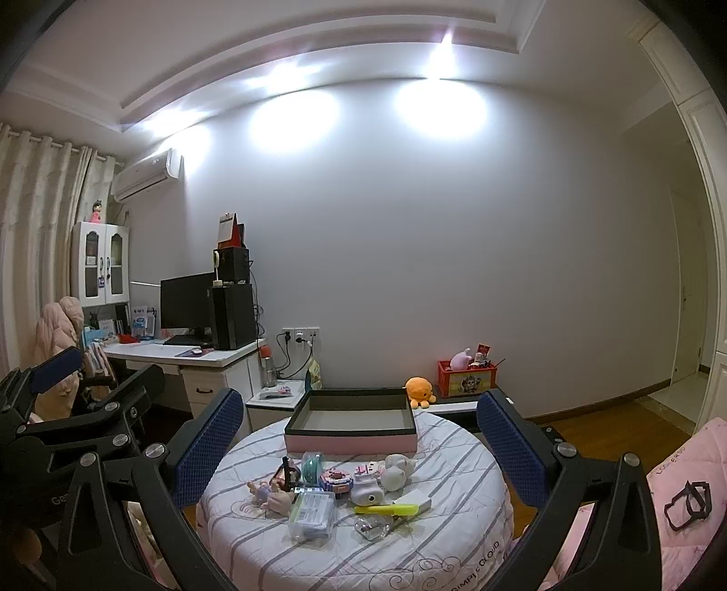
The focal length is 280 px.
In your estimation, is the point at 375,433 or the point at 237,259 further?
the point at 237,259

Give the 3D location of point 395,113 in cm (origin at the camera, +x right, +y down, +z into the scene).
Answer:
(24.9, -131.3, 151.3)

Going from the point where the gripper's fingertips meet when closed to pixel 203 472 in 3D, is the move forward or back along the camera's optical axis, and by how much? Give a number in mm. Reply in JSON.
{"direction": "back", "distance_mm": 48}

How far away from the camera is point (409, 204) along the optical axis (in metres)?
1.574

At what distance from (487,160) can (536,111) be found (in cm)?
73.9

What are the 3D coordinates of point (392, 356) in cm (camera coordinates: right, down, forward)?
(21.2, 26.9, 167.3)

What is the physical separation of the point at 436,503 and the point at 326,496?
0.568 ft

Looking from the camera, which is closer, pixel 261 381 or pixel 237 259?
pixel 237 259

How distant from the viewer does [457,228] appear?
5.111 ft

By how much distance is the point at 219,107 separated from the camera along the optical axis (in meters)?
1.565

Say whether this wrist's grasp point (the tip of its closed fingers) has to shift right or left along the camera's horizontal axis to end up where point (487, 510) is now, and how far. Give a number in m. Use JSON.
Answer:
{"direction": "right", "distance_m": 0.197}

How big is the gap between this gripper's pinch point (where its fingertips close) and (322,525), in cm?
30.2

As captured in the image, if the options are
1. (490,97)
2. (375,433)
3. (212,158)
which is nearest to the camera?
(375,433)

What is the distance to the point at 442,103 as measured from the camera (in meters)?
1.465

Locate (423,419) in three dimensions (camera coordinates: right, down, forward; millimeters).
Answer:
(164, 270, 654)

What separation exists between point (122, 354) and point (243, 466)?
1.543m

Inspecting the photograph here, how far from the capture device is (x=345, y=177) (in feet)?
5.238

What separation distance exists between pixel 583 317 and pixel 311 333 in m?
1.885

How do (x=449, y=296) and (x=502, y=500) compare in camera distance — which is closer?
(x=502, y=500)

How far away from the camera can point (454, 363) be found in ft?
4.913

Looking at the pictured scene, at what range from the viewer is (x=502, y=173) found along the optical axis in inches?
58.40

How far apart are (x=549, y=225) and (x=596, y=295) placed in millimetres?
639

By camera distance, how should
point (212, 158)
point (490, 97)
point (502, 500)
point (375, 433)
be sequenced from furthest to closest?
point (212, 158), point (490, 97), point (375, 433), point (502, 500)

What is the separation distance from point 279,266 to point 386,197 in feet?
2.573

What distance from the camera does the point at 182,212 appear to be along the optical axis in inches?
69.31

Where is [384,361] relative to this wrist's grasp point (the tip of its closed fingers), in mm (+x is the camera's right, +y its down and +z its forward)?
(160, 261, 1552)

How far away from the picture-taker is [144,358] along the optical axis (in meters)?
1.289
